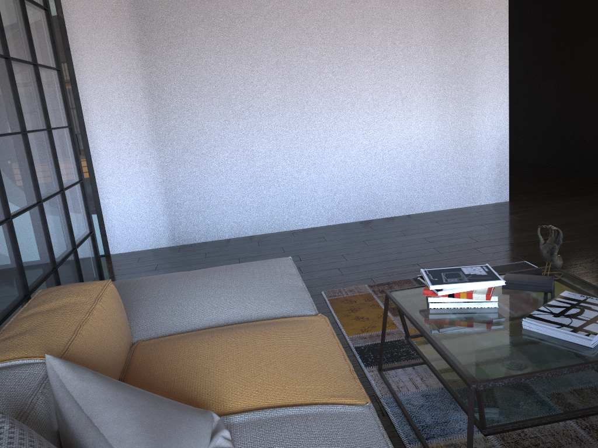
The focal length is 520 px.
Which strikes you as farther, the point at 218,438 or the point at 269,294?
the point at 269,294

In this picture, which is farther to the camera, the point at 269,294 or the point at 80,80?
the point at 80,80

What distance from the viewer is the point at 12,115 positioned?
2.59 metres

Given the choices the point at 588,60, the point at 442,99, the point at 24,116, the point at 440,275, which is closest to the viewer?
the point at 440,275

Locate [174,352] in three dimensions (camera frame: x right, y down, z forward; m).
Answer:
(-0.44, 0.44, 1.81)

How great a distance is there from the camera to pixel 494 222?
4542mm

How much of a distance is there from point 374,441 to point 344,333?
1415 millimetres

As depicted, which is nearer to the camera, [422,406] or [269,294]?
[422,406]

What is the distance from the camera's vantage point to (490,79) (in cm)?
496

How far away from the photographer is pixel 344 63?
473 centimetres

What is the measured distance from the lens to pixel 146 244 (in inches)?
190

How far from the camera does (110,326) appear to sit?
5.63 ft

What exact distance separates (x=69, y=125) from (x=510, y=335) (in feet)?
10.2

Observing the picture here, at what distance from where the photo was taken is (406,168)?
5.03 metres

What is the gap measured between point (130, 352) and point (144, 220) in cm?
298

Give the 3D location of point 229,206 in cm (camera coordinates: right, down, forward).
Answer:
(-65, -20, 486)

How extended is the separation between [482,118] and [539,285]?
342 cm

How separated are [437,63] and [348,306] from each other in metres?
2.88

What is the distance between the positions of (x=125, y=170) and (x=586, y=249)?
12.4 feet

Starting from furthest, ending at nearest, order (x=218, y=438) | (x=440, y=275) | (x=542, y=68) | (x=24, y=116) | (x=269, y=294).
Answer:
(x=542, y=68)
(x=24, y=116)
(x=269, y=294)
(x=440, y=275)
(x=218, y=438)

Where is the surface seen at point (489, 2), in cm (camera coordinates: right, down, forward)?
(176, -209, 479)

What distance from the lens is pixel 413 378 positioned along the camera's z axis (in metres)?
2.21

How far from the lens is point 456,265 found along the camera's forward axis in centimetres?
358
